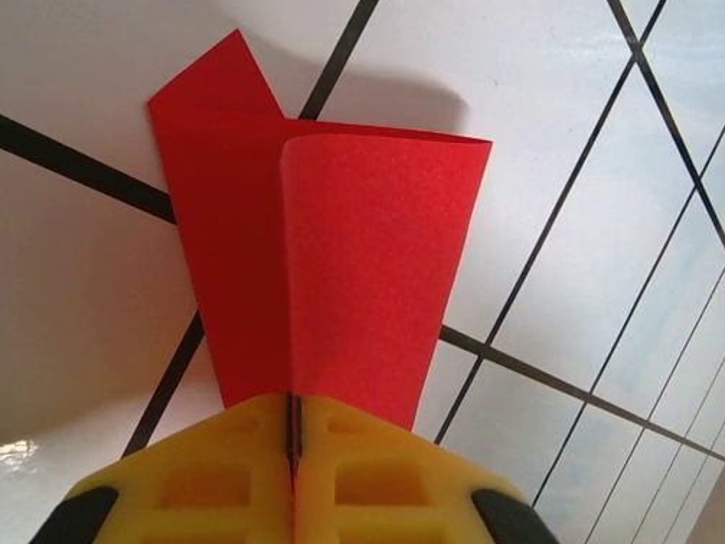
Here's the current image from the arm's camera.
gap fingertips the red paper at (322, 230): 3.3 cm.
